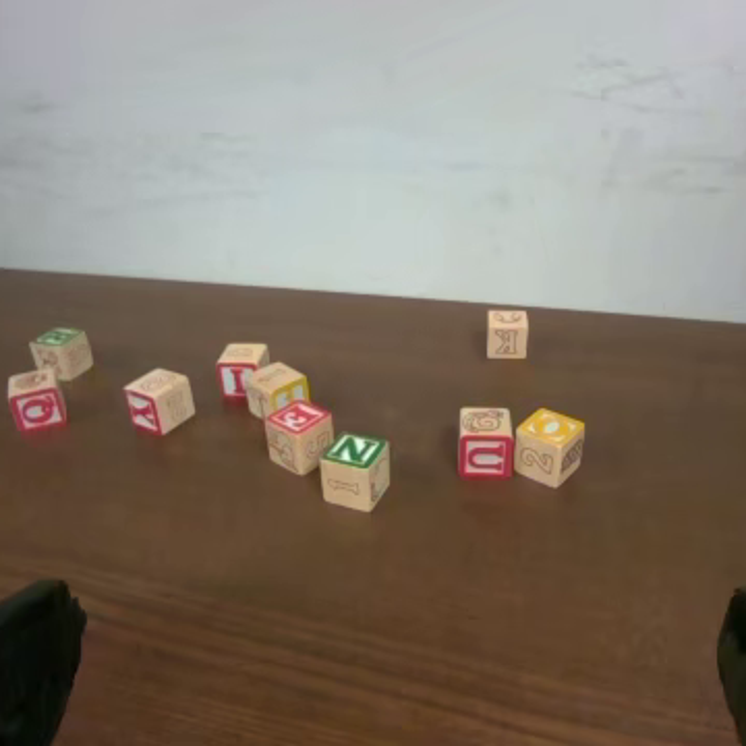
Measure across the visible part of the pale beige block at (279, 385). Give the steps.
True size ≈ 4.2 cm
Edge pixels: (247, 398), (305, 375)
Apparent size = sqrt((305 - 247)^2 + (398 - 375)^2) = 62 px
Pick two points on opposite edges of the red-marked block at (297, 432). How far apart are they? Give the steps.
True size ≈ 4.2 cm
Edge pixels: (282, 464), (312, 403)
Apparent size = sqrt((312 - 282)^2 + (464 - 403)^2) = 68 px
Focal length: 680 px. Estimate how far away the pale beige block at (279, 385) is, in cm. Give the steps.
Distance from the camera = focal length * true size / apparent size = 680 * 4.2 / 62 = 46.1 cm
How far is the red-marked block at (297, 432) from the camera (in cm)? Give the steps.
Distance from the camera = focal length * true size / apparent size = 680 * 4.2 / 68 = 42.0 cm
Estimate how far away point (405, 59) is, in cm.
54.8
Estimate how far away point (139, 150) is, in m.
0.642
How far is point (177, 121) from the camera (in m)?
0.620
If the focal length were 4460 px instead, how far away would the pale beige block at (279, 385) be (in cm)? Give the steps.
Distance from the camera = focal length * true size / apparent size = 4460 * 4.2 / 62 = 302.1 cm
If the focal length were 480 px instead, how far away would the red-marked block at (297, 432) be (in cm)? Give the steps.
Distance from the camera = focal length * true size / apparent size = 480 * 4.2 / 68 = 29.6 cm
